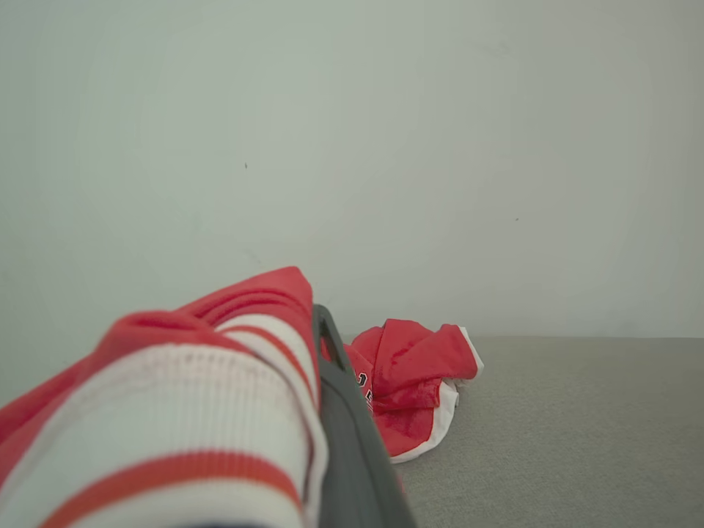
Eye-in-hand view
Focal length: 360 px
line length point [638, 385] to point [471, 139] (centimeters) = 47
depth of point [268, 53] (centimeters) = 58
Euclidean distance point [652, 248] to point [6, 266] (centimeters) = 135
